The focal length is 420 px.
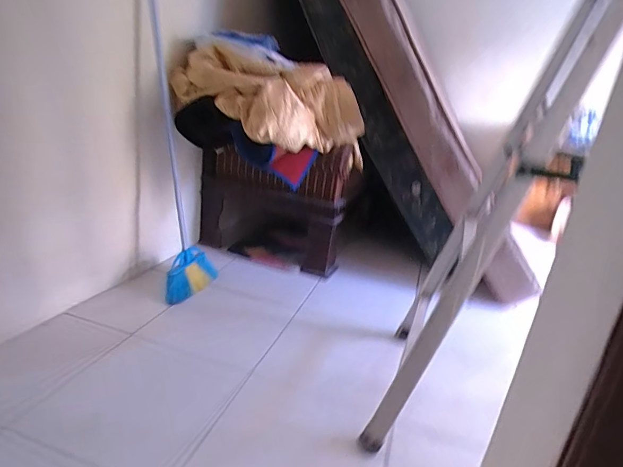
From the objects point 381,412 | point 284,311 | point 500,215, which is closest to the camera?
point 500,215

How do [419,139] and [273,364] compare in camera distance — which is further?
[419,139]

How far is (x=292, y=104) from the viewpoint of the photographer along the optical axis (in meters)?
1.338

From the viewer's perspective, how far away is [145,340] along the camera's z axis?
4.110 feet

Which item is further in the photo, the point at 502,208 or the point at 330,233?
the point at 330,233

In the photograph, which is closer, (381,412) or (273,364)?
(381,412)

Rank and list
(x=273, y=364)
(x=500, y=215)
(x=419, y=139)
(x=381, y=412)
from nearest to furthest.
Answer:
(x=500, y=215) < (x=381, y=412) < (x=273, y=364) < (x=419, y=139)

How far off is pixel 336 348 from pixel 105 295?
2.657ft

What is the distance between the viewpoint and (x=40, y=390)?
1048 millimetres

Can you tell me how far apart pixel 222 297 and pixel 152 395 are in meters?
0.486

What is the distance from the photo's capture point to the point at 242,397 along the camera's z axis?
3.566 feet

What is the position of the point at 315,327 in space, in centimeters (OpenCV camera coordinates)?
(1.4, 32.1, 141.7)

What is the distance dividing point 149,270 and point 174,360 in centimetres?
52.9

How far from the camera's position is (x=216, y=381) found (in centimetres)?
115.4

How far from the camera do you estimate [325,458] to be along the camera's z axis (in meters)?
0.936

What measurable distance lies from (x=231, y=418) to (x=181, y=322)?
1.454 ft

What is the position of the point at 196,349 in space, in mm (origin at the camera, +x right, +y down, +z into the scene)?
(-350, 353, 1265)

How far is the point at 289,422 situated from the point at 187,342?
0.437 meters

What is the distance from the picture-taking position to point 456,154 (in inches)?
65.58

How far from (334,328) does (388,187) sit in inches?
34.16

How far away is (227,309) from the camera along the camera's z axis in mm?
1474

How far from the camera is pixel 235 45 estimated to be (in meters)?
1.355

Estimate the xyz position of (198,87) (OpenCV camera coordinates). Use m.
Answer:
(-0.381, -0.492, 1.403)
